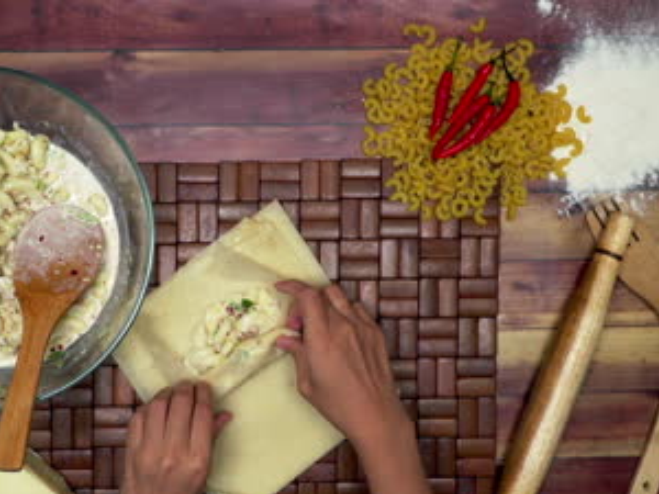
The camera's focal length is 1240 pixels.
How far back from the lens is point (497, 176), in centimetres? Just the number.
104.9
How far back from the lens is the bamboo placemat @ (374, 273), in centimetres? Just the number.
104.8
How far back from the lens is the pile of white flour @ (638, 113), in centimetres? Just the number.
106.9
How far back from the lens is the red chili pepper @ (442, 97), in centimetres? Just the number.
103.0
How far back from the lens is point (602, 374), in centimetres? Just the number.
107.9
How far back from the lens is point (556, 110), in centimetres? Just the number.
105.0
